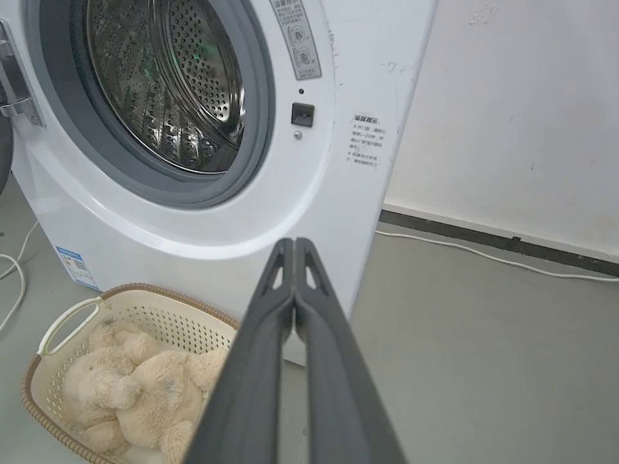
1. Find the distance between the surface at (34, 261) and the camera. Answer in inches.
29.5
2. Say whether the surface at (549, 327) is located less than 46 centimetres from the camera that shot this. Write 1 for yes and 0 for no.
0
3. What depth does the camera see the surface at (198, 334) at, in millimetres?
558
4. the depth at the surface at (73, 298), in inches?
26.6
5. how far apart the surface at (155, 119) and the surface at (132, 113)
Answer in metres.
0.052
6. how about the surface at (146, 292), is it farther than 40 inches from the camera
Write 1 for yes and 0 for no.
0
